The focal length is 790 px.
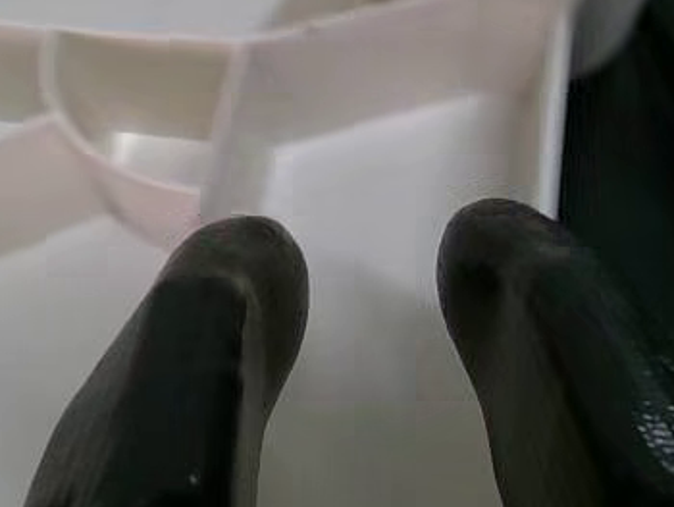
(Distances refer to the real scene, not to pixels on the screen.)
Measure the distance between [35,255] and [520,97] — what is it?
3.91 inches

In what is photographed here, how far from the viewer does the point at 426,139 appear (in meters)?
0.146

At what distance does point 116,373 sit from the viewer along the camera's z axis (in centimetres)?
6.6

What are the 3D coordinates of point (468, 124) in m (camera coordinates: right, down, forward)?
(0.025, -0.025, 0.148)

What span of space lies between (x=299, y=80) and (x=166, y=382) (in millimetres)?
89

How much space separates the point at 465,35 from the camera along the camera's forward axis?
145 millimetres

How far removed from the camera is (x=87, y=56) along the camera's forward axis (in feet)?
0.465

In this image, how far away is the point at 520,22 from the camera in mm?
149

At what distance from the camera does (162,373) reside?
0.064 metres

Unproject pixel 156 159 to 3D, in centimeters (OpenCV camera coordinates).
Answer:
(-3.5, -1.9, 15.2)

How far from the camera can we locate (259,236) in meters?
0.089

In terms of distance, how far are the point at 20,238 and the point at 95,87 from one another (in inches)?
1.26

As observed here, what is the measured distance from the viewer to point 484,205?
9.7 cm

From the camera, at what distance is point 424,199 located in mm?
140

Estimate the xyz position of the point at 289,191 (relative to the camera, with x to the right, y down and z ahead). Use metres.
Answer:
(-0.009, -0.011, 0.143)
